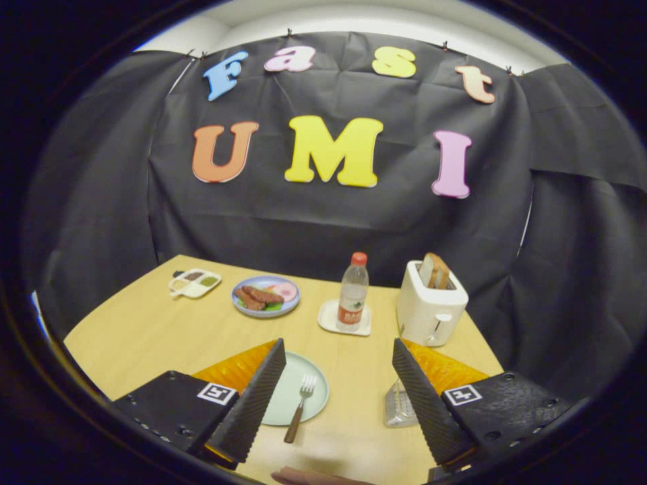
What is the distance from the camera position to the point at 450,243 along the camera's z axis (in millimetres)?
750

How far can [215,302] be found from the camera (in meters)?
0.568

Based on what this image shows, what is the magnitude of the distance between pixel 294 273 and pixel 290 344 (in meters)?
0.457

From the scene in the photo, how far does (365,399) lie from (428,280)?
1.096ft

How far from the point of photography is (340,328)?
1.608ft

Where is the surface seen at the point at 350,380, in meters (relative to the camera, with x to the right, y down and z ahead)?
(0.044, 0.307, 0.336)

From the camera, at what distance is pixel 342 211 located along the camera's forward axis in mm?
789

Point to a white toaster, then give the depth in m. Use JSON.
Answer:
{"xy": [429, 306], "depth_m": 0.378}

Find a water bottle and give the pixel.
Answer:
(353, 291)

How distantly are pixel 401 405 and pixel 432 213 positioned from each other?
0.721 meters

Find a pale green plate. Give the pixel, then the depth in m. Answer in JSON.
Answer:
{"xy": [287, 382], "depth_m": 0.323}

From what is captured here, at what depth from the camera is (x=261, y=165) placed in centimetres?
78.5

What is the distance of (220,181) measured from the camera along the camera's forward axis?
32.19 inches

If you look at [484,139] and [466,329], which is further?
[484,139]

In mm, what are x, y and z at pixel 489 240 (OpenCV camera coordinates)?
(687, -13, 711)

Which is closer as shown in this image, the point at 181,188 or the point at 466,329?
the point at 466,329

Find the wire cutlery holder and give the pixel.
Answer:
[397, 407]

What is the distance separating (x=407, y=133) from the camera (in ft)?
2.228

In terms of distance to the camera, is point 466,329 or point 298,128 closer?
point 466,329

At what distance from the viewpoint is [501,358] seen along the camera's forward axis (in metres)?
0.568

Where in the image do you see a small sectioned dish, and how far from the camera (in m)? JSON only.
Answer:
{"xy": [195, 283], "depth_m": 0.621}

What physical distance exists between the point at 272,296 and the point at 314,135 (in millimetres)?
666
